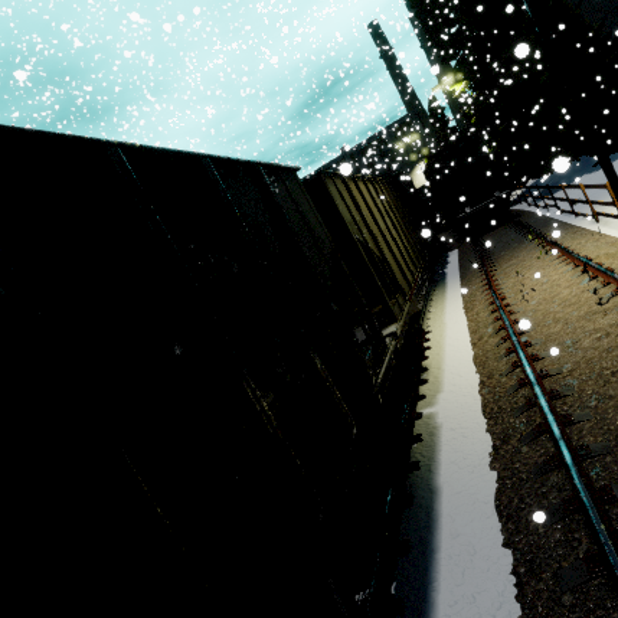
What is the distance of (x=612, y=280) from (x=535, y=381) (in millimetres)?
3755

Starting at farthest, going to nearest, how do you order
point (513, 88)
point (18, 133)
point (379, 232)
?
point (513, 88)
point (379, 232)
point (18, 133)

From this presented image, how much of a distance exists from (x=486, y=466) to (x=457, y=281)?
11877 millimetres

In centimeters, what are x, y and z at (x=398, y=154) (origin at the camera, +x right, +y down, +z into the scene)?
(1439, -2373, 6918)

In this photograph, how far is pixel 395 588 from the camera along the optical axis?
4.30 meters

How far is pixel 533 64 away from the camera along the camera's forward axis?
23.8 meters

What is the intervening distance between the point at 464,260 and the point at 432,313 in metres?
7.51

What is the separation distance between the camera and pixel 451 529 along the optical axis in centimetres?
467

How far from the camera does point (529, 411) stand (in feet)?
19.2

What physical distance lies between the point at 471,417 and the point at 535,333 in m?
2.48

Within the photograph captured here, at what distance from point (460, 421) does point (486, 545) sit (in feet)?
8.26

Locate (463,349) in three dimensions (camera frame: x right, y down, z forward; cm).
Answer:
(334, 84, 951)

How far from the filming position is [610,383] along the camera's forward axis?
545 centimetres

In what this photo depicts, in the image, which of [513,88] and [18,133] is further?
[513,88]

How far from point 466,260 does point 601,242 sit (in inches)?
327

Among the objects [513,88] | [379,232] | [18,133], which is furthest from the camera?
[513,88]

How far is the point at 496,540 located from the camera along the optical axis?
14.1ft

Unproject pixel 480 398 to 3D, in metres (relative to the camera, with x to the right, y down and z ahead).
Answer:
(2.78, 1.41, 7.14)

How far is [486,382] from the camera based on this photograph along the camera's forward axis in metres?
7.51

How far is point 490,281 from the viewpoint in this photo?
1249 centimetres

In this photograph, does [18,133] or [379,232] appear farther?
[379,232]

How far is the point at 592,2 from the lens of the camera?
2262cm
